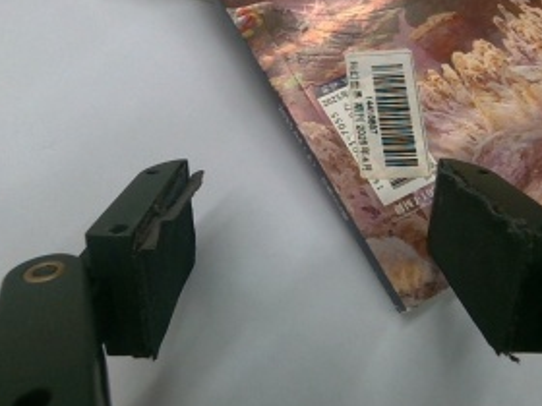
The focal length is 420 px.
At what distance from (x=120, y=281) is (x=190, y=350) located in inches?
1.47

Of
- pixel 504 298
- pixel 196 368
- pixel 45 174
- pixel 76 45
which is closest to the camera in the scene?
pixel 504 298

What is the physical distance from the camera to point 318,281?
107 mm

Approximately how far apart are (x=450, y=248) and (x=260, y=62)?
69 millimetres

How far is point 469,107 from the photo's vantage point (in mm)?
107

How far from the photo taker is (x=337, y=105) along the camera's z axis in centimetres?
10.8

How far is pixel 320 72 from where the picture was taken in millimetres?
111

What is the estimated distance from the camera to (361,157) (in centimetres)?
10.3

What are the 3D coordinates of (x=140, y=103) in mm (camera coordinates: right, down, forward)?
(-41, -31, 132)

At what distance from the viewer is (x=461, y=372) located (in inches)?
3.85

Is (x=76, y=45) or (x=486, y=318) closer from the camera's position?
(x=486, y=318)

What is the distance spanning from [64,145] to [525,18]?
5.47 inches

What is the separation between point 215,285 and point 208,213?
20 mm

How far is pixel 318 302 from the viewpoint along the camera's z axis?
0.10m

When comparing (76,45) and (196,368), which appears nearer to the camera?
(196,368)

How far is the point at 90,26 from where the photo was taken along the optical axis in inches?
5.79

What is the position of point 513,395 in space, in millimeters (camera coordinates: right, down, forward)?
(57, 45, 96)

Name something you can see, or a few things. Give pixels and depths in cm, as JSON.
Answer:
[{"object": "barcode sticker", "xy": [390, 111], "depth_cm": 10.7}]
